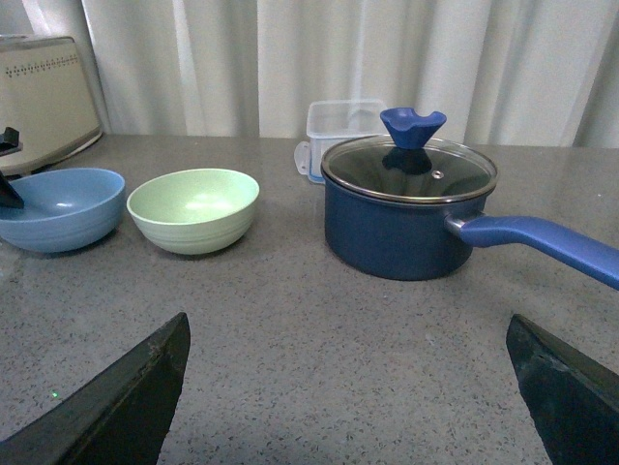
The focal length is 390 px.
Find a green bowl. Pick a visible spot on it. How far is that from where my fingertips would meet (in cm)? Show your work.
Where the fingertips would meet: at (340, 323), depth ≈ 10.0 cm
Green bowl: at (191, 212), depth ≈ 45.0 cm
Forward = object depth - fingertip depth = 45.0 - 10.0 = 35.0 cm
Right of the fingertips ≈ -14.6 cm
Down from the fingertips ≈ -5.1 cm
Distance = √(forward² + right² + down²) = √(35.0² + (-14.6)² + (-5.1)²) = 38.3 cm
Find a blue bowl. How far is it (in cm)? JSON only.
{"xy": [73, 203], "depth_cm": 45.9}
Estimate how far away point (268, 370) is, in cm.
27.3
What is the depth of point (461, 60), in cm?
64.3
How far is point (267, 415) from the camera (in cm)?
24.4
